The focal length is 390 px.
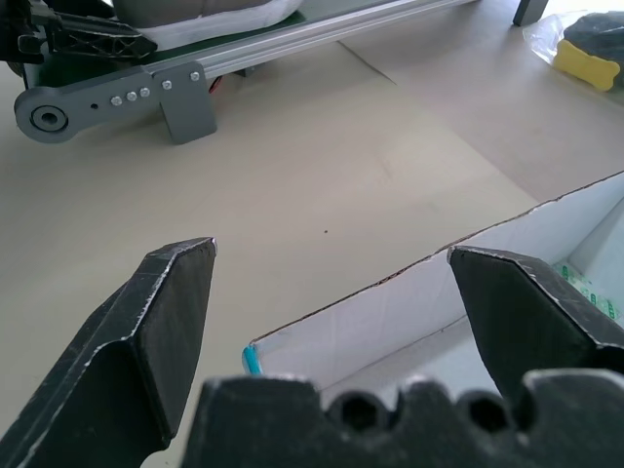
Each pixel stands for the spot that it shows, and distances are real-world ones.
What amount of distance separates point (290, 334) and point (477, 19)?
1.668 ft

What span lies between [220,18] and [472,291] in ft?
1.047

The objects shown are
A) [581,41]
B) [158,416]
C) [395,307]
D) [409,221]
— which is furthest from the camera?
[581,41]

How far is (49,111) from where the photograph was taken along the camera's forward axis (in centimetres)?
27.0

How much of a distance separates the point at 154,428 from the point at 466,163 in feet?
1.005

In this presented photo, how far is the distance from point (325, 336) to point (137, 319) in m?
0.102

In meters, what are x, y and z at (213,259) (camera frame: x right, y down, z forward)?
(-0.025, 0.007, 0.103)

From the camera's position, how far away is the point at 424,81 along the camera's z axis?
394 mm

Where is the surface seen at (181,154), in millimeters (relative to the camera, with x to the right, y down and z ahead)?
(-109, -67, 332)

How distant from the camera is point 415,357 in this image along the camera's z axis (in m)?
0.212

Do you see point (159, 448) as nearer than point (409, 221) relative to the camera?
Yes

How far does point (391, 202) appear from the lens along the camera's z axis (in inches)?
11.38

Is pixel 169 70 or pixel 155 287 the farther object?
pixel 169 70

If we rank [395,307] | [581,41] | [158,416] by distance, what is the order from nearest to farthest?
[158,416]
[395,307]
[581,41]

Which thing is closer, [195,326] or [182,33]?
[195,326]

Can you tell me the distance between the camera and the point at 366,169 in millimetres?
313

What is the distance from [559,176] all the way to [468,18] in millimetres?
296

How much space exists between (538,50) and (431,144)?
0.708 ft

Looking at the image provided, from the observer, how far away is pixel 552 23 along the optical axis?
0.452 m

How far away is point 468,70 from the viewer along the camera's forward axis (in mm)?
405

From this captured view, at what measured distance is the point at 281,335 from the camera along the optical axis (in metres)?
0.139

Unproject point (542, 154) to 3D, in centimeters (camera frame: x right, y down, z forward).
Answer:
(19.3, -6.4, 31.6)

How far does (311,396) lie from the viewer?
4.7 centimetres
